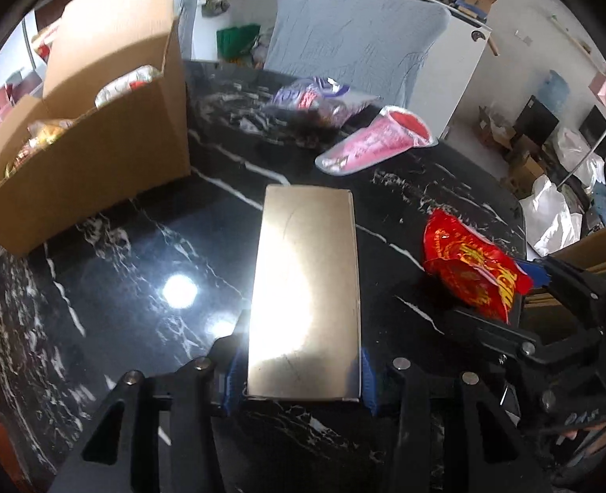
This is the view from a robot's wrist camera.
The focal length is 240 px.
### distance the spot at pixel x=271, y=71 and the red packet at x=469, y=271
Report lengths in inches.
13.5 inches

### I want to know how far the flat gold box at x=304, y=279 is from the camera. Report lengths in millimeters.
98 millimeters

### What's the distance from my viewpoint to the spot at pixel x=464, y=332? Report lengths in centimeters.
12.9 centimeters

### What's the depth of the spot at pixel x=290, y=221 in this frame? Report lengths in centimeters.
11.2 centimeters

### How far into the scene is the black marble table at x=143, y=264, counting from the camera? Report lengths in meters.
0.133 meters

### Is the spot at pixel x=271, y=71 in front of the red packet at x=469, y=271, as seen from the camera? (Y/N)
N

